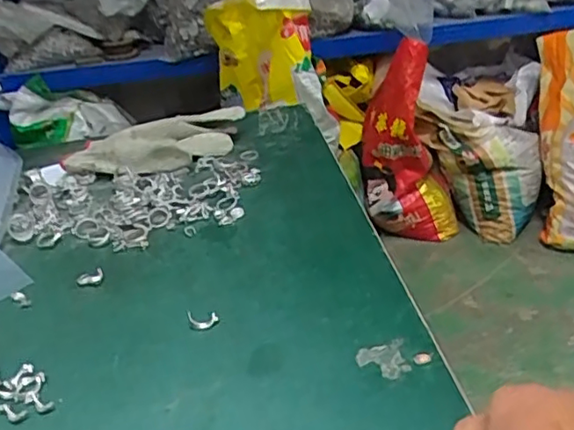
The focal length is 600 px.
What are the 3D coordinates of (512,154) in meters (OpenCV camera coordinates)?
(0.681, -0.183, 1.788)

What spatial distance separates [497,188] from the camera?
181.8 cm

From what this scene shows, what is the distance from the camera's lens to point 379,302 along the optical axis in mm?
423

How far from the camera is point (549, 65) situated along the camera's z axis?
181.3 cm

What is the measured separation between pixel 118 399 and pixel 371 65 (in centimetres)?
172.8

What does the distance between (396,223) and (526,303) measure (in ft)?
1.507

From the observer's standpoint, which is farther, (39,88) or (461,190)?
(461,190)

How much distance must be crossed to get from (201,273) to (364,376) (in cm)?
16.5

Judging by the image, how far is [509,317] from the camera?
1509mm

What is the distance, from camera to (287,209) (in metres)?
0.545

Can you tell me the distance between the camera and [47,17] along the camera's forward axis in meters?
1.373

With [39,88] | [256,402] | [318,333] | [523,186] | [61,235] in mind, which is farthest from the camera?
[523,186]

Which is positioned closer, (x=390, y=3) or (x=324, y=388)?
(x=324, y=388)

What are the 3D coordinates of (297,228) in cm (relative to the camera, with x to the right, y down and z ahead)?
(0.9, 1.1, 52.1)

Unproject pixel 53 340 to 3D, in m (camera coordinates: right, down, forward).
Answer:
(-0.162, 0.087, 0.419)

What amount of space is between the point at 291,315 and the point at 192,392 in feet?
0.298

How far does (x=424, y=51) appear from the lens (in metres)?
1.698

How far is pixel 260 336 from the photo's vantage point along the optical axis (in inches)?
16.05

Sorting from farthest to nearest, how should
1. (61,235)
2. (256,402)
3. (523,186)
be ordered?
(523,186) > (61,235) > (256,402)

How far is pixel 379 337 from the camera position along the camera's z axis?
394mm

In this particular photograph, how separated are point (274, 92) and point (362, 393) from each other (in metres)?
1.344

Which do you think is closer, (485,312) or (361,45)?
(485,312)

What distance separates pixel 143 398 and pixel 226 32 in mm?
1373
